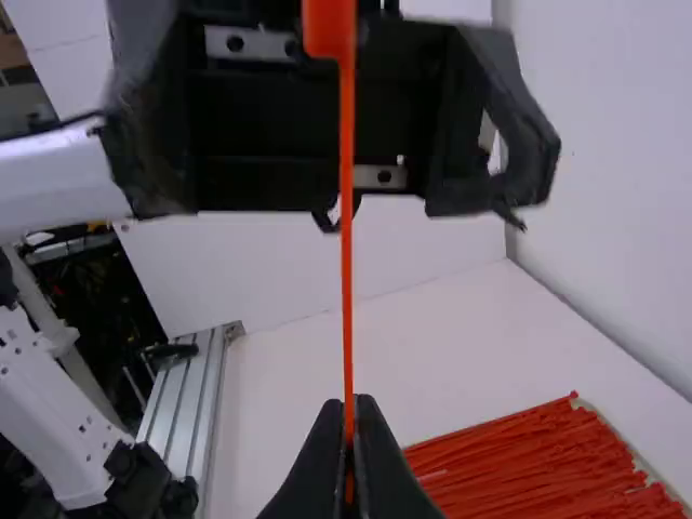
(1) Give me the depth of point (243, 399). Reply in plain English.
Solution: Somewhere near 744 mm.
(2) Is point (655, 454) in excess of 200 mm from the lens? (Y/N)
Solution: Y.
(3) What's the depth to point (282, 359)? Reply in plain English.
Solution: That's 824 mm.
(4) Depth reading at point (651, 119)? Reply in plain English.
Solution: About 535 mm from the camera.
(5) Can you estimate how far point (243, 399) is from point (394, 287)? Reply in plain English.
Solution: Roughly 397 mm in a straight line.
(6) Hey, which is nearer the camera, point (451, 437) or point (237, 320)? Reply in plain English.
Solution: Point (451, 437) is closer to the camera.
(7) Quick one: depth of point (394, 287)? Reply in plain English.
Solution: It's about 947 mm away.
